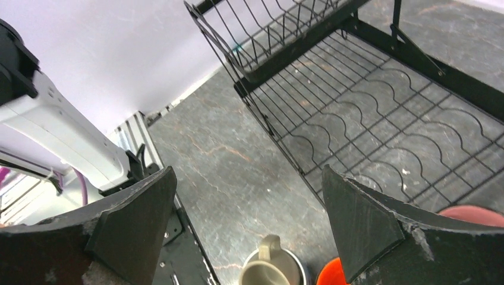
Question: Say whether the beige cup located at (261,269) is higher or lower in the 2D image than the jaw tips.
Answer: Lower

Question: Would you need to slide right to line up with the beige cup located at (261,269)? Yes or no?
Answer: Yes

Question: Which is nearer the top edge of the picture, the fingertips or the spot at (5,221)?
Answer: The fingertips

